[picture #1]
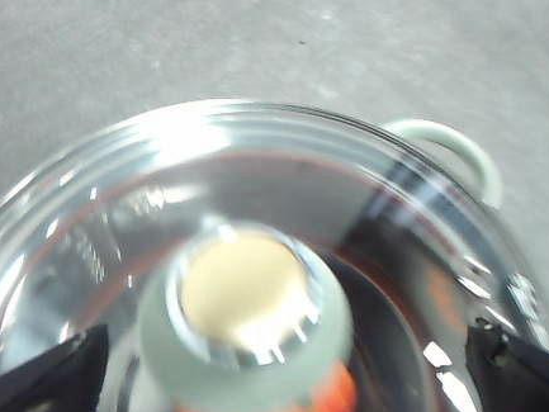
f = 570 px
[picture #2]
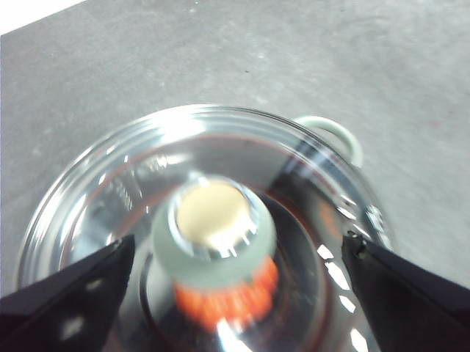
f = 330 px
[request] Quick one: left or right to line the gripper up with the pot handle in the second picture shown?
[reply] right
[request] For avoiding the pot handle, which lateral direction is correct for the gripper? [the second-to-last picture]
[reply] left
